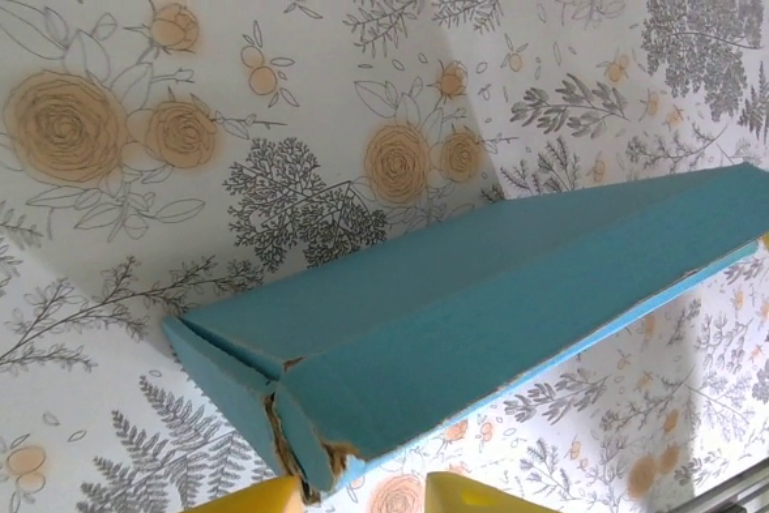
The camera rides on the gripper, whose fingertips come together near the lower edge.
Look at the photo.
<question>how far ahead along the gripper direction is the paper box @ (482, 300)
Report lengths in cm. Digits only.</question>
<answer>5.7</answer>
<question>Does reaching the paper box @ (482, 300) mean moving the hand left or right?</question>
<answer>right</answer>
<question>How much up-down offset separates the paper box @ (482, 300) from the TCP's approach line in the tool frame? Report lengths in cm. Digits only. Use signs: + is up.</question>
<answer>+1.5</answer>
